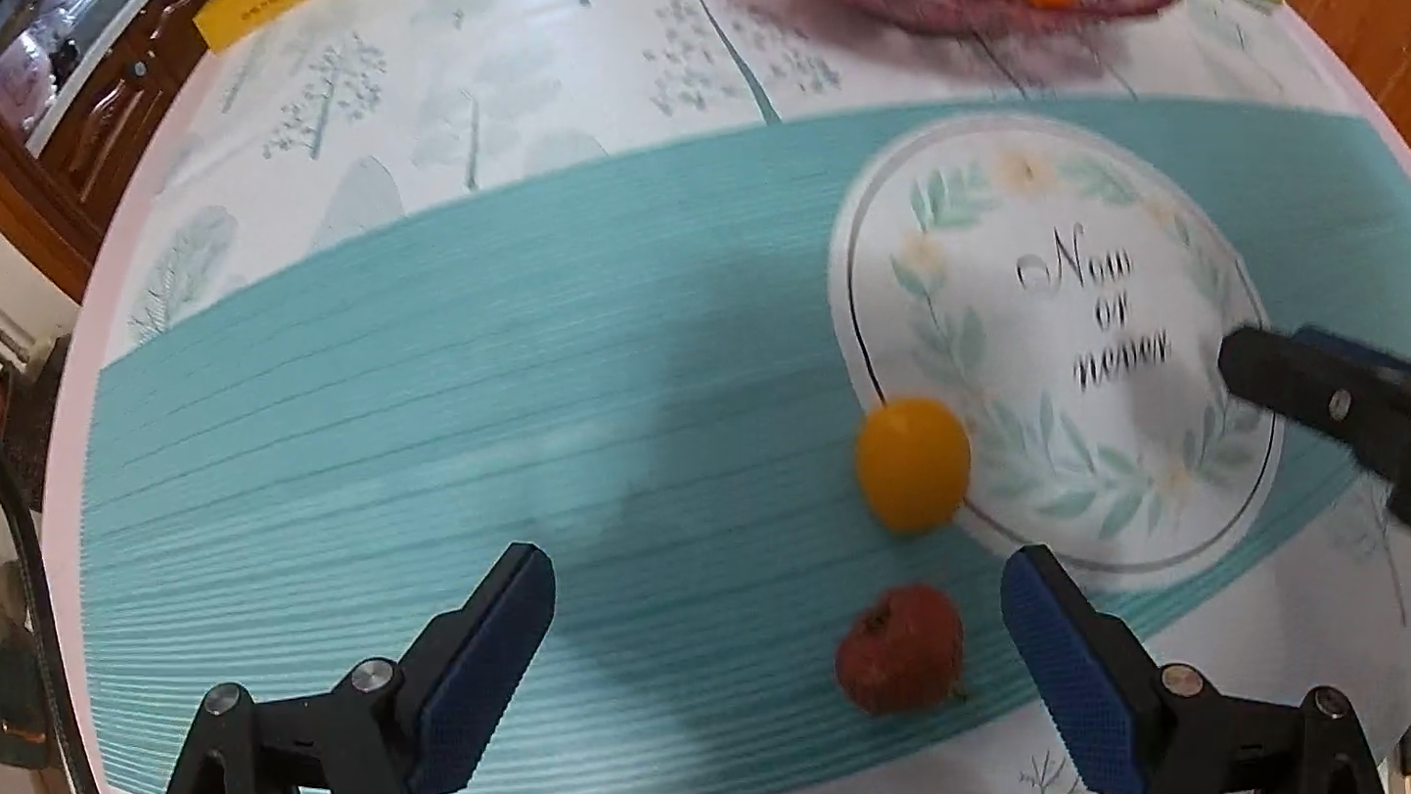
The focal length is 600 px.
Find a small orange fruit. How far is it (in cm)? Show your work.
Position in the image: (912, 465)
Endpoints: (913, 397), (913, 535)
Apparent span = 535 - 397 = 138 px
Physical span ~ 3.6 cm
Distance = focal length * physical span / apparent span = 600 * 3.6 / 138 = 15.7 cm
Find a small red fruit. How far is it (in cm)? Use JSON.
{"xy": [899, 648], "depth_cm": 12.8}
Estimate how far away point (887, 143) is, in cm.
22.9
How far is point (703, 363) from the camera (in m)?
0.187
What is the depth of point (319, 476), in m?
0.167
